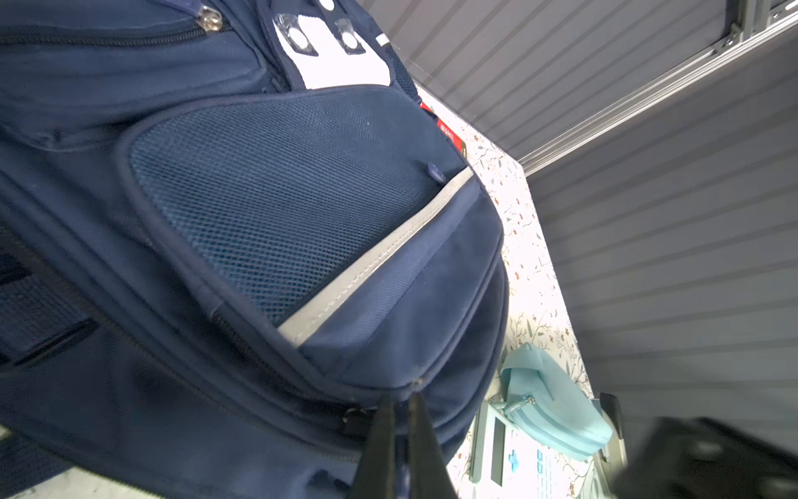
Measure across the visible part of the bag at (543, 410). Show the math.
Real span ≈ 9.3 cm
Edges: (523, 430), (574, 383)
Span in pixels = √((574 - 523)² + (430 - 383)²) = 69 px
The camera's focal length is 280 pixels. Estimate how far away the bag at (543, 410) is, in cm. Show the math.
Distance from the camera = focal length · real span / span in pixels = 280 · 9.3 / 69 = 37.7 cm
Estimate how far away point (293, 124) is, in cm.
15.0
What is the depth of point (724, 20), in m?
0.511
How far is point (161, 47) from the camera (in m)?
0.135
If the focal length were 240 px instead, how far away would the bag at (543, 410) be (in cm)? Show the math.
Distance from the camera = focal length · real span / span in pixels = 240 · 9.3 / 69 = 32.3 cm
